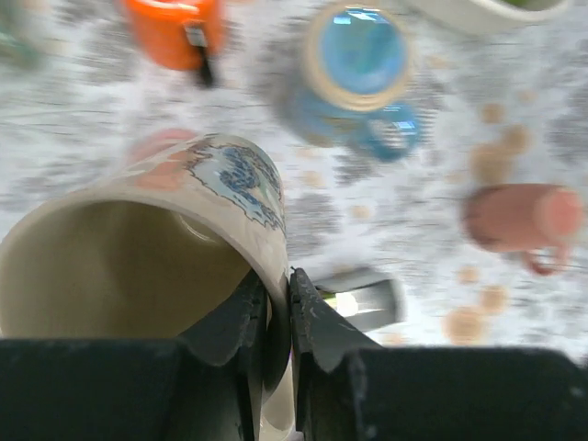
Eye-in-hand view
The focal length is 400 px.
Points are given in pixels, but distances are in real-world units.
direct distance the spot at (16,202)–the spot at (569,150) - 56 centimetres
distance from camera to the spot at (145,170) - 12 centimetres
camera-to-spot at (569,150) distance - 44 centimetres
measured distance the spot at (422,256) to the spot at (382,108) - 18 centimetres
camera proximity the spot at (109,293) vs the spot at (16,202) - The spot at (109,293)
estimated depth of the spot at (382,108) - 29 centimetres
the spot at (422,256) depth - 40 centimetres
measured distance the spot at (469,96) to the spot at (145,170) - 40 centimetres
